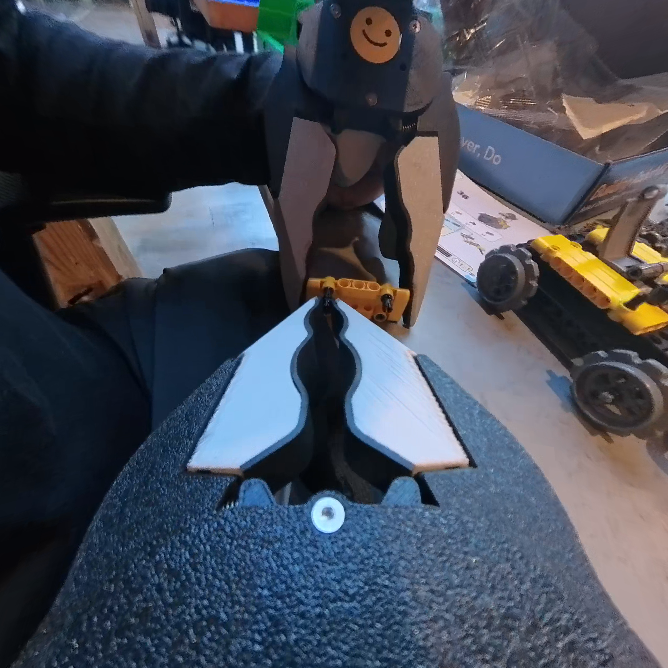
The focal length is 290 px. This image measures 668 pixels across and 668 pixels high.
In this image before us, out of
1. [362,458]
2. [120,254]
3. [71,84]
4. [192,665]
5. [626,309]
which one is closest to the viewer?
[192,665]

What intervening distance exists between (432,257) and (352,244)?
0.249ft

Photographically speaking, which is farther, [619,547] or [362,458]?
[619,547]

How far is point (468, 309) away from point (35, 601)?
0.776ft

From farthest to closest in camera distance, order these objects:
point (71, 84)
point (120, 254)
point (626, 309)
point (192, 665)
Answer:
1. point (120, 254)
2. point (71, 84)
3. point (626, 309)
4. point (192, 665)

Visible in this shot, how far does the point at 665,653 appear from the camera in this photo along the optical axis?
0.096 meters

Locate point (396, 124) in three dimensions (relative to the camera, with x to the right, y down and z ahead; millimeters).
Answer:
(33, -110, 150)

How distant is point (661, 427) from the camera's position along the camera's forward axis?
4.82 inches

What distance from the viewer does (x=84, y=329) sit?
22.8 cm

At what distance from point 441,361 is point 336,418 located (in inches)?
2.65

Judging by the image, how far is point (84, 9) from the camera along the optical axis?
3545 millimetres

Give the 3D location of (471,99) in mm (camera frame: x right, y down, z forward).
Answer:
(144, -243, 298)

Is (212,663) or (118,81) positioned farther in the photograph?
(118,81)

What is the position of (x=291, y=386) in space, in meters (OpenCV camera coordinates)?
(-0.012, 0.015, 0.084)

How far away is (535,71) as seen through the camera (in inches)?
11.22

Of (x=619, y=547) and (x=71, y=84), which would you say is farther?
(x=71, y=84)

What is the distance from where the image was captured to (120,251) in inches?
34.13

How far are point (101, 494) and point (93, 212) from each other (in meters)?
0.258

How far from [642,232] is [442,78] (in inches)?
6.86

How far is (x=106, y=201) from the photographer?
26.1cm

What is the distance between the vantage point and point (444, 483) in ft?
0.201

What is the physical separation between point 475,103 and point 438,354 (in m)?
0.296

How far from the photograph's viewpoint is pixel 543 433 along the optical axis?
140 millimetres
